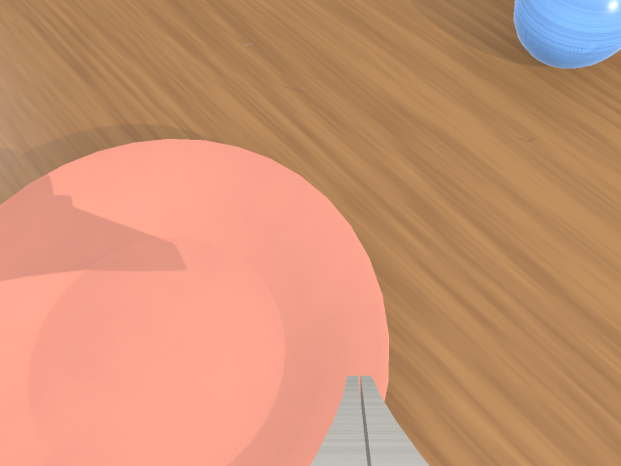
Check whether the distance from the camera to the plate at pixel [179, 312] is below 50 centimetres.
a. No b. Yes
b. Yes
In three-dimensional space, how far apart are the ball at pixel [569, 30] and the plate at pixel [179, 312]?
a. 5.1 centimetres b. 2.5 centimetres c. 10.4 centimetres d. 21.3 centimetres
d. 21.3 centimetres
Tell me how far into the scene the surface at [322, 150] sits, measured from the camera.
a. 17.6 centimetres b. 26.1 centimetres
b. 26.1 centimetres
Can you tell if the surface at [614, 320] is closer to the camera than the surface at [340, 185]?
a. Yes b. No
a. Yes
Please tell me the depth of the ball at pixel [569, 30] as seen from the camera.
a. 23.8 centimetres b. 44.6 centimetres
a. 23.8 centimetres
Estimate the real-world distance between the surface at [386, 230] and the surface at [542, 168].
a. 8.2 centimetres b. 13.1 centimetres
a. 8.2 centimetres
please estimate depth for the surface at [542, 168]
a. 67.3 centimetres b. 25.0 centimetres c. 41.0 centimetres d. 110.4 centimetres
b. 25.0 centimetres
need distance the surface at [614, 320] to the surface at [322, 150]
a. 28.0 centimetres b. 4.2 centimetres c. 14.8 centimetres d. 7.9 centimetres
c. 14.8 centimetres
